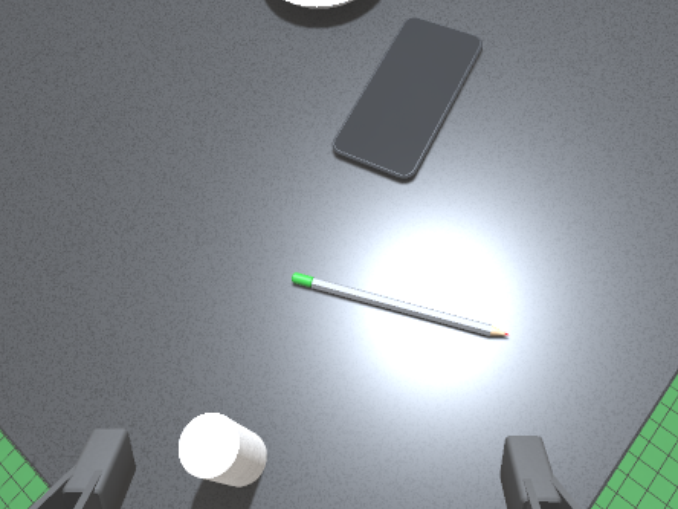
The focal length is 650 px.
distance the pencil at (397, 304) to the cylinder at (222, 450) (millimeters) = 145
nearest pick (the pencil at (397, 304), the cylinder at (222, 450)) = cylinder
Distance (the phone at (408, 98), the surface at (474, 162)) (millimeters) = 72
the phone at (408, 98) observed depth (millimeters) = 486
